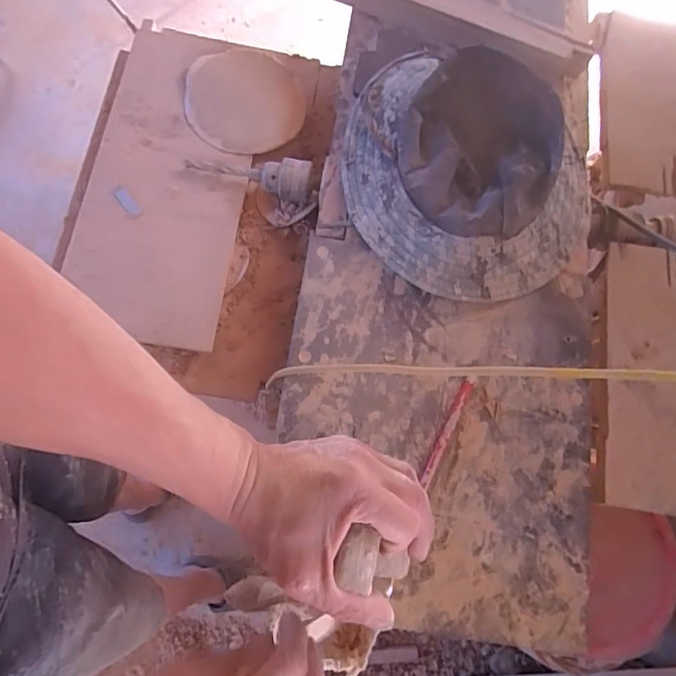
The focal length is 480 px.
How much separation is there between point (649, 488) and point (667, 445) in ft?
0.18

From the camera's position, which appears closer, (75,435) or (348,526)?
(75,435)

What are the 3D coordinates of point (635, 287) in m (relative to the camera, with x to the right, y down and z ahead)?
(0.367, -0.062, 0.595)

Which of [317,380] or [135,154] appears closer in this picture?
[317,380]

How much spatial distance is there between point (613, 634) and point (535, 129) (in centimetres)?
74.5

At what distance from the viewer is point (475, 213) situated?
543mm

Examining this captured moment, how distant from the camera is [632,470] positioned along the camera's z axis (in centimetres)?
53.1

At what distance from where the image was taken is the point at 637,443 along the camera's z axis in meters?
0.54

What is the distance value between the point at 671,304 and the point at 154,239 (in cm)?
65.9

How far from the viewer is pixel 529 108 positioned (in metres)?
0.60

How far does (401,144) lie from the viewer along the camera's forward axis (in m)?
0.58

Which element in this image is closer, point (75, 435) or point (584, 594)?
point (75, 435)

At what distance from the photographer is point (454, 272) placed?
1.801ft

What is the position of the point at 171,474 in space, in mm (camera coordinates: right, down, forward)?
(-97, 79, 280)

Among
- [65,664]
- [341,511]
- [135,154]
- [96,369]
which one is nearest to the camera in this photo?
[96,369]

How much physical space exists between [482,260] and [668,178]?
12.53 inches

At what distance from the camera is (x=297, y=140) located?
0.71 m

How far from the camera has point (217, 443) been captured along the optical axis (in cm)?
29.4

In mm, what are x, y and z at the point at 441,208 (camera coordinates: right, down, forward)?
(118, -148, 553)

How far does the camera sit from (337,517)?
0.28m

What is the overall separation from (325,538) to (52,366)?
17.6 cm

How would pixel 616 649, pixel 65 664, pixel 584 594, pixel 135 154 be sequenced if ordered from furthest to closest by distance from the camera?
pixel 616 649, pixel 135 154, pixel 65 664, pixel 584 594

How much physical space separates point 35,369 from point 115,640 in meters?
0.58
